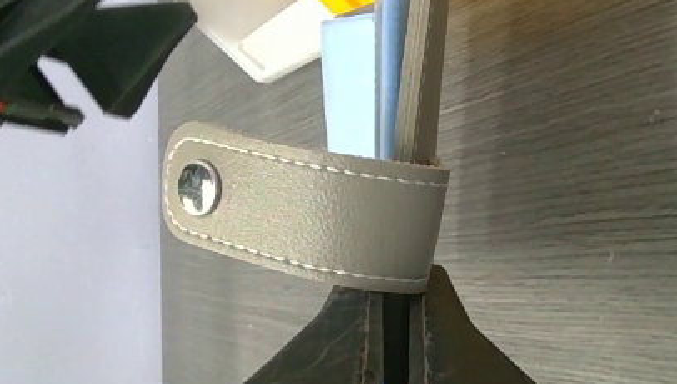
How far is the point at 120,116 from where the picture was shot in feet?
1.39

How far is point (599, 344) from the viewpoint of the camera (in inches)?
9.10

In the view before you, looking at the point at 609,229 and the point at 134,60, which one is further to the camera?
the point at 134,60

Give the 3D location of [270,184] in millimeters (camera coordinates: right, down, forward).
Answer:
(-10, -1, 117)

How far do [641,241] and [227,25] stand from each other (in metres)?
0.28

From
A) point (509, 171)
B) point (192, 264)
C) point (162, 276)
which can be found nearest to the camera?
point (509, 171)

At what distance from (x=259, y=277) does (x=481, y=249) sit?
0.26 m

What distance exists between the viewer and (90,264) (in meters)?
0.81

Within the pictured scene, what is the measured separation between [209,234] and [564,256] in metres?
0.16

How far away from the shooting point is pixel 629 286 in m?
0.22

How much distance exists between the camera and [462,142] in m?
0.30

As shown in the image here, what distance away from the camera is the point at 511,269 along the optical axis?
0.27 metres

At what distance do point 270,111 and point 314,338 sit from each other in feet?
1.32

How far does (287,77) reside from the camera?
471 millimetres

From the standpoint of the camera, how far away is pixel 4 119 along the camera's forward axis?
371 millimetres

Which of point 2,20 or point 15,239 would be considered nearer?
point 2,20

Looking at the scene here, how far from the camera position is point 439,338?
0.10 metres

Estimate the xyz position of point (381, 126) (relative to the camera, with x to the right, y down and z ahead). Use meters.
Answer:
(0.008, -0.012, 0.127)

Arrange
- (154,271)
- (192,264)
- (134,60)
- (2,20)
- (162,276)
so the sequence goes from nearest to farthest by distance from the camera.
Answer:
(2,20), (134,60), (192,264), (162,276), (154,271)

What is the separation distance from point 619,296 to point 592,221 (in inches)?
1.05

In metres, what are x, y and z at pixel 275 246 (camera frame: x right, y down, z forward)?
(-0.010, 0.009, 0.118)

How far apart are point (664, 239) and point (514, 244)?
0.229ft
